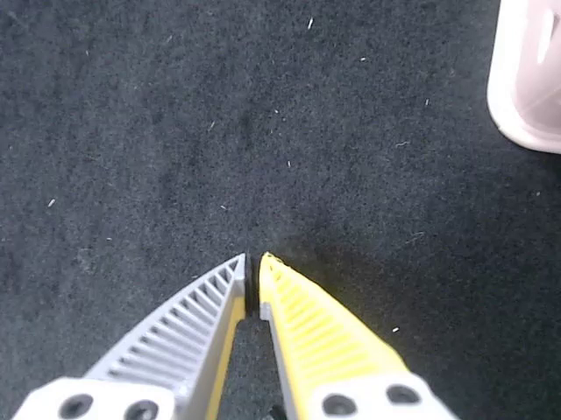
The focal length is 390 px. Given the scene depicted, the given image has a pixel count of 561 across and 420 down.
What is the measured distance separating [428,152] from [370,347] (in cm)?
7.5

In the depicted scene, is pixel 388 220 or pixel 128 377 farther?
pixel 388 220

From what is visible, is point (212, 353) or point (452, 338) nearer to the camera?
point (212, 353)

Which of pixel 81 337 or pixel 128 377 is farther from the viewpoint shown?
pixel 81 337

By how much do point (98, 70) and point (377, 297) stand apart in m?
0.13

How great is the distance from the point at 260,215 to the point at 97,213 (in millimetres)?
60

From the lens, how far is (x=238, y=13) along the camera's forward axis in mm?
149

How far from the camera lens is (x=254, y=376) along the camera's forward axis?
0.434ft

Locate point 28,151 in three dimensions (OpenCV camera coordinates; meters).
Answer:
(-0.096, -0.022, 0.152)

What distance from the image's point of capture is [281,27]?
0.481 feet

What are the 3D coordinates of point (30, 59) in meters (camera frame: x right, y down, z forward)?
(-0.099, -0.060, 0.157)

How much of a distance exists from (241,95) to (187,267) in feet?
0.21

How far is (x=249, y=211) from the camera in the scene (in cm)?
13.8

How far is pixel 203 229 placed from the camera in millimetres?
140

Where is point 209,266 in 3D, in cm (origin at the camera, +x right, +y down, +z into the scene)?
(-2.4, 2.0, 13.8)

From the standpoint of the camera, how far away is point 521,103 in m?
0.13

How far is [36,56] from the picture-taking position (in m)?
0.16

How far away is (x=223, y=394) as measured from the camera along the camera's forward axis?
133 mm

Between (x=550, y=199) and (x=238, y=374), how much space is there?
0.12 metres

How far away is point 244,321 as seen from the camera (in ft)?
0.43
